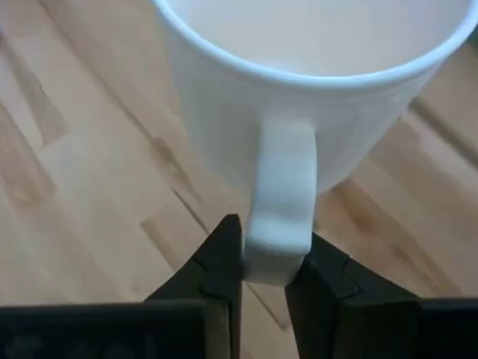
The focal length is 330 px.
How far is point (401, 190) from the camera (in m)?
0.326
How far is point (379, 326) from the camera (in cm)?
5.0
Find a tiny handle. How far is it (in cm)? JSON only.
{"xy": [279, 226], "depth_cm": 7.4}
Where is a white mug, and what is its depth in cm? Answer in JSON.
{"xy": [304, 65], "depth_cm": 13.5}
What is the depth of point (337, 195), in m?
0.325
